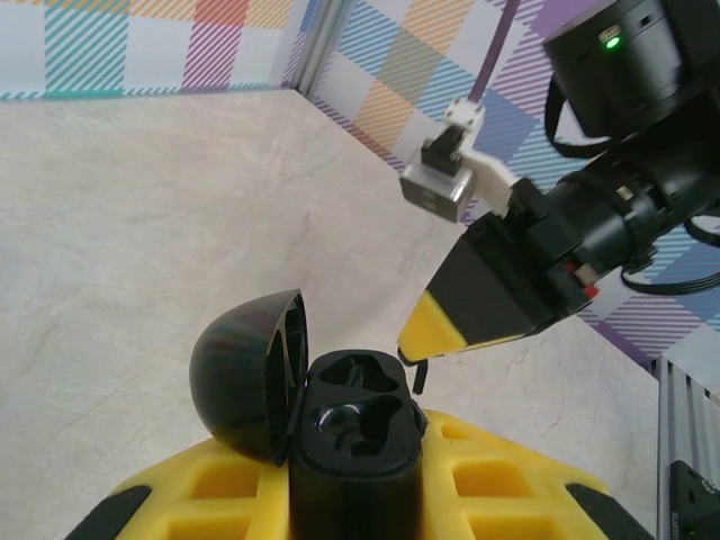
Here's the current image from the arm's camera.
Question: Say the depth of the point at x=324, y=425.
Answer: 7.4cm.

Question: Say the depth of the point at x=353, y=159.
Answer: 66.1cm.

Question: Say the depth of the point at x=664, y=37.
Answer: 20.3cm.

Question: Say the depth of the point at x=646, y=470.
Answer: 44.7cm.

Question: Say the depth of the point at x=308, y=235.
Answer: 48.1cm.

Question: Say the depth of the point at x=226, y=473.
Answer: 6.9cm.

